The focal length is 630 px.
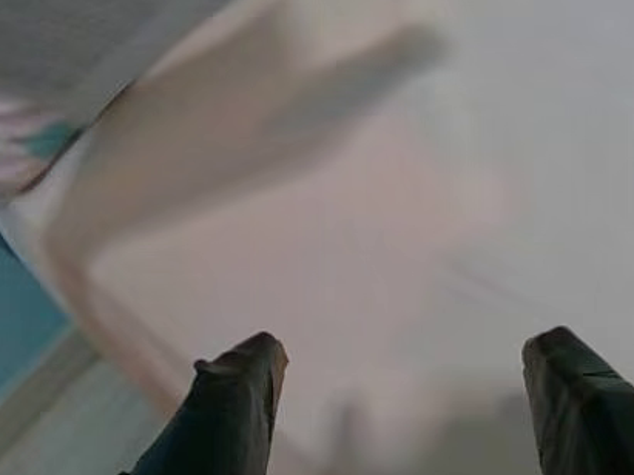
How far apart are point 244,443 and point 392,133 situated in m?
0.182

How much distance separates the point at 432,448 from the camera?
16.4cm

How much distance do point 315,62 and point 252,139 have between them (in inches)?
1.89

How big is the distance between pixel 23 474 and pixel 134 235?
0.705 metres

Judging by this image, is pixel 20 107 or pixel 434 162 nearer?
pixel 434 162

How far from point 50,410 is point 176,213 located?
0.711 metres

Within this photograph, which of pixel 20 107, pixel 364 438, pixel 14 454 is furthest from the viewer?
pixel 14 454

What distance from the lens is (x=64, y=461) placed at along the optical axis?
2.694ft

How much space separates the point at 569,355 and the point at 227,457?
0.171ft

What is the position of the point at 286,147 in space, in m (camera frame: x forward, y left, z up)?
(0.267, 0.013, 0.038)

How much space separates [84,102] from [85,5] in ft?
0.182

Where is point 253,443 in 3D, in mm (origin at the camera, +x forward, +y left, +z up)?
(82, 8, -28)

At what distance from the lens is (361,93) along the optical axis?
0.871ft

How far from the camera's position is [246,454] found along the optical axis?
7.7cm

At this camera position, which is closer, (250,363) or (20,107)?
(250,363)

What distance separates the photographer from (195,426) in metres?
0.076

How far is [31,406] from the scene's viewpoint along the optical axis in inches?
34.46

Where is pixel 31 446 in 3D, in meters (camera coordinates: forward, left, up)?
(0.848, 0.391, -0.287)

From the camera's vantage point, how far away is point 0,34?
1.170ft

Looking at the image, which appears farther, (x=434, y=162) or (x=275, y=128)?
(x=275, y=128)

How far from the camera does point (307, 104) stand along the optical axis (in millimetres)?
279

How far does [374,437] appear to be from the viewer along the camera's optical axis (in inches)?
6.91

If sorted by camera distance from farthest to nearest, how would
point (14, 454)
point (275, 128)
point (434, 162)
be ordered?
1. point (14, 454)
2. point (275, 128)
3. point (434, 162)
